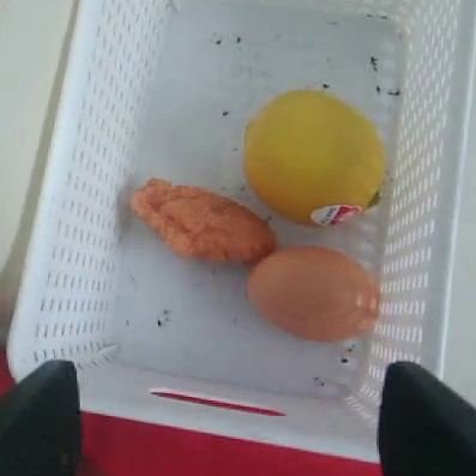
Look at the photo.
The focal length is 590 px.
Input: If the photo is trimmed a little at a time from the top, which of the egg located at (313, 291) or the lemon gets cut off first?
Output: the lemon
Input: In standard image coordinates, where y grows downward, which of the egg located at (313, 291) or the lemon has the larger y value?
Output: the egg
